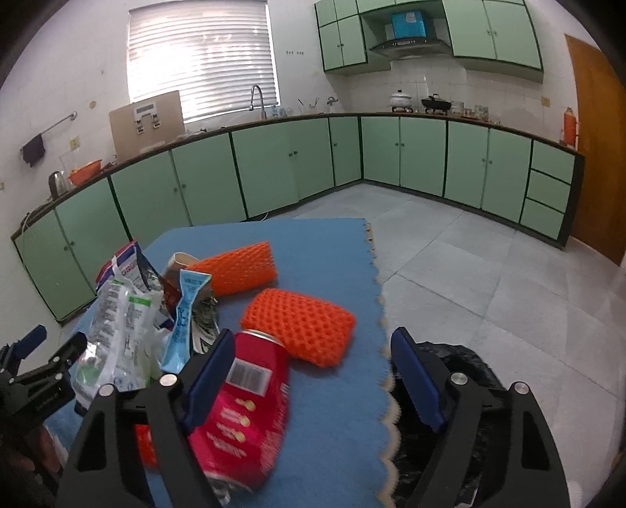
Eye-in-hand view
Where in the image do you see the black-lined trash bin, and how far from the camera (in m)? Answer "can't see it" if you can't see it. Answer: (461, 391), 0.06 meters
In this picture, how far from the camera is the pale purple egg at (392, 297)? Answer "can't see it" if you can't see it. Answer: can't see it
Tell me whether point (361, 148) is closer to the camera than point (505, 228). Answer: nope
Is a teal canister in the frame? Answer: nope
